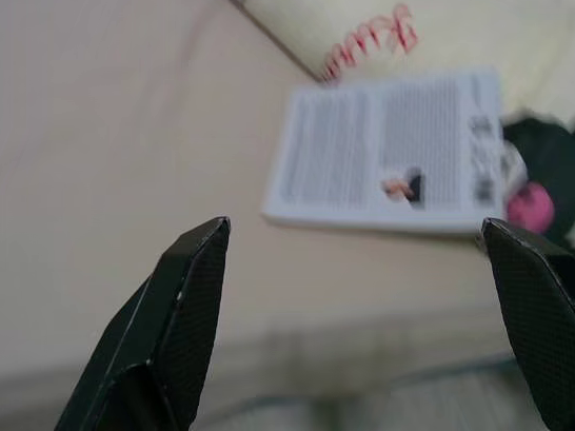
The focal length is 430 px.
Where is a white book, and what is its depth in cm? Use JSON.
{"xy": [394, 154], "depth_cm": 38.1}
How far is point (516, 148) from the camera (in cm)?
36.0
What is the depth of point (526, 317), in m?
0.089
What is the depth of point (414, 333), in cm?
35.9
